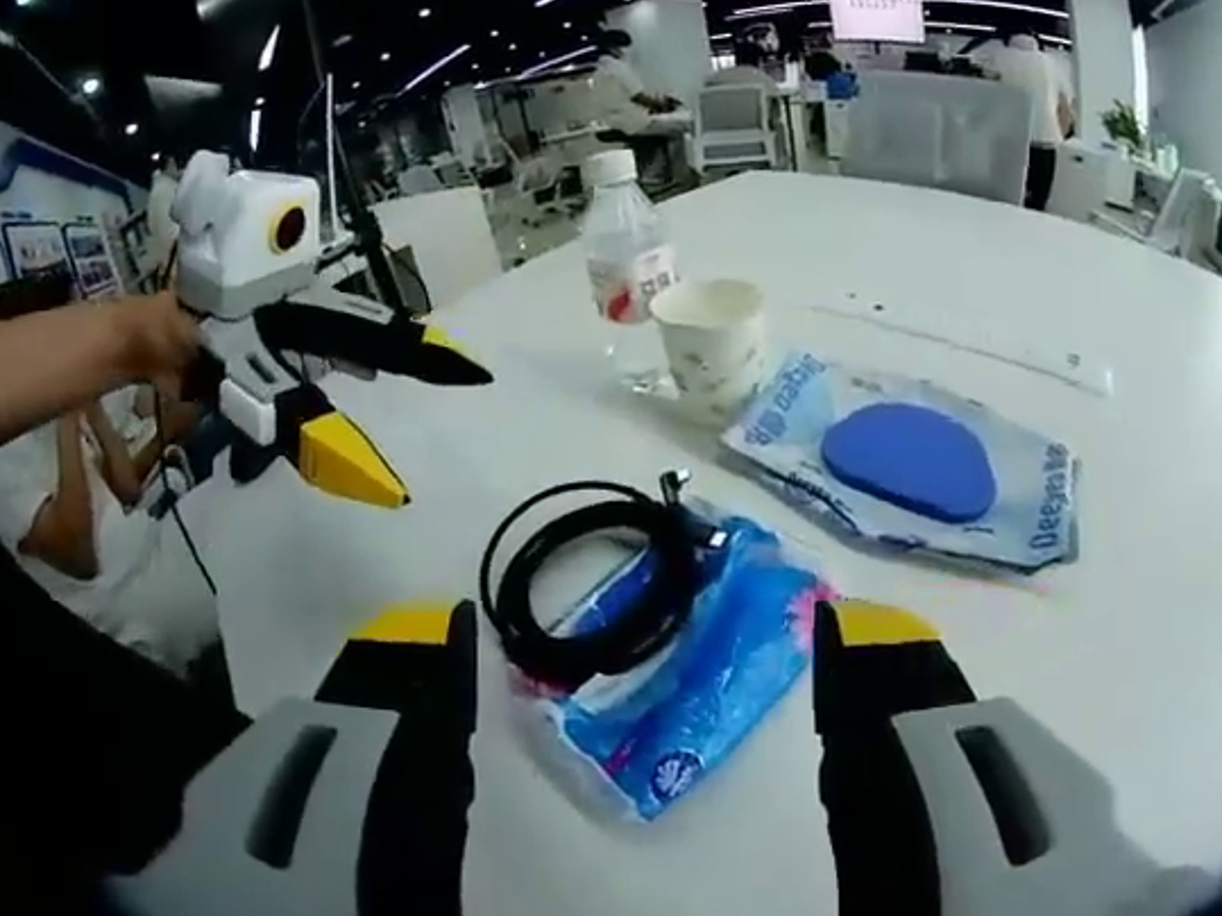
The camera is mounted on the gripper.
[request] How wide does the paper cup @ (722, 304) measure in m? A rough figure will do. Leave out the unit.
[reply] 0.06
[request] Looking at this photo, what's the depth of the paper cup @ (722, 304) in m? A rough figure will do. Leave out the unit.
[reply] 0.31
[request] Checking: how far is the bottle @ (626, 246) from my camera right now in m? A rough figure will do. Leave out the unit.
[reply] 0.31
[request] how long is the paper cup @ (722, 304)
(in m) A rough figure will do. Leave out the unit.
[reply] 0.10
